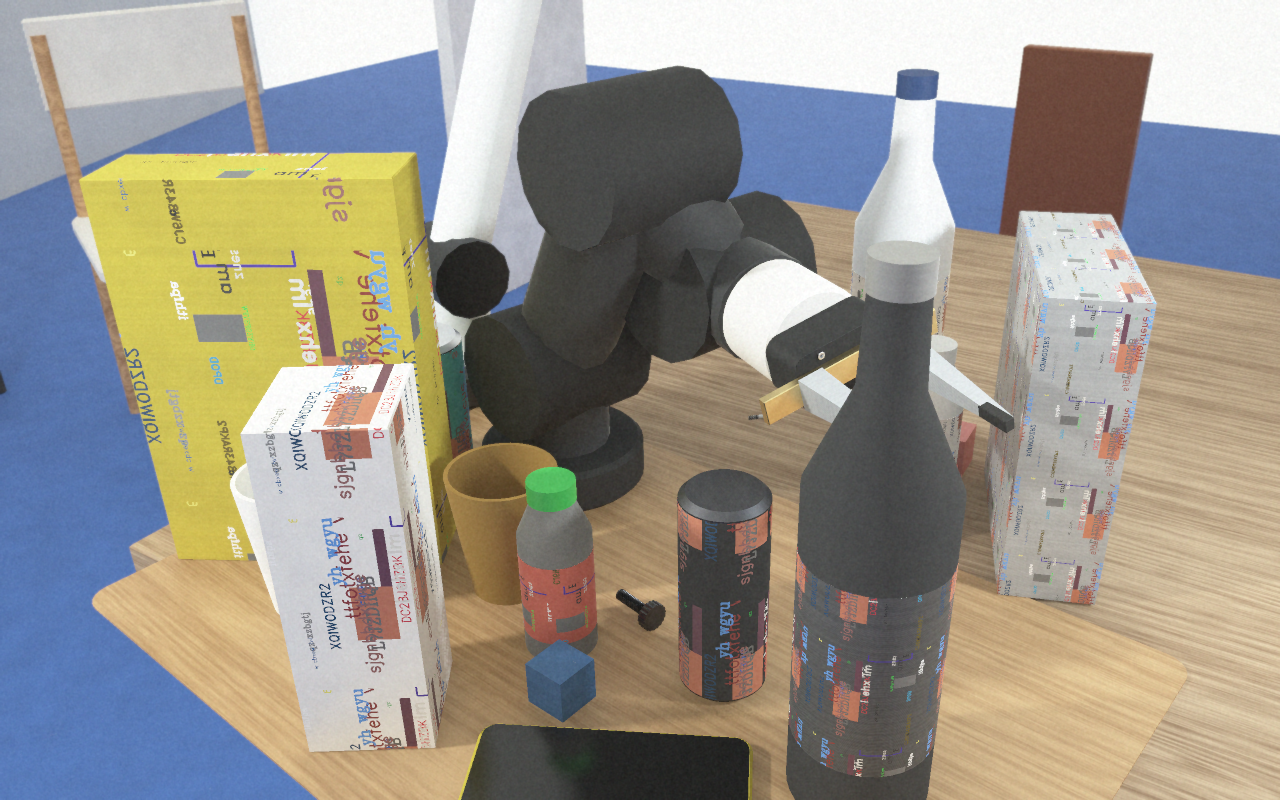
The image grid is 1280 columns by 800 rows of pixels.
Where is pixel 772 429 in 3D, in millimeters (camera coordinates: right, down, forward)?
(115, 26, 952)

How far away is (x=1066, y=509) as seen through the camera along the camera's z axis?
2.291 ft

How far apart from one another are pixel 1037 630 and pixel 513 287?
8.253 feet

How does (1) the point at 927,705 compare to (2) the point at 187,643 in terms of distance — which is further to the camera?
(2) the point at 187,643

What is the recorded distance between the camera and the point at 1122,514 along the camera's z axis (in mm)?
823

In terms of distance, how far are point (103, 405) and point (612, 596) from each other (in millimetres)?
2160

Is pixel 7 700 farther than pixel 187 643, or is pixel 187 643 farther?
pixel 7 700

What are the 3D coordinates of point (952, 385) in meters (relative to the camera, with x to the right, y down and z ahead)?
(0.171, -0.008, 0.603)

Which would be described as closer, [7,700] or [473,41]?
[473,41]

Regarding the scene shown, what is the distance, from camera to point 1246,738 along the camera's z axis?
62.0cm

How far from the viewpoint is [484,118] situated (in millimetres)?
915

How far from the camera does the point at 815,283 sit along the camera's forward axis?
67.1 centimetres

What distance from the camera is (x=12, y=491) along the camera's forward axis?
220.1cm

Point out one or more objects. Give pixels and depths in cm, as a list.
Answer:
- block [561, 680]: 63.2 cm
- box [353, 553]: 56.4 cm

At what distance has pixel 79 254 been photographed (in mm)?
3472

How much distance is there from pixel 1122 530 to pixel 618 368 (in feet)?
1.272

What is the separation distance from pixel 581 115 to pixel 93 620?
61.62 inches

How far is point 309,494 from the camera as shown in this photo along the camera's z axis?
547 mm
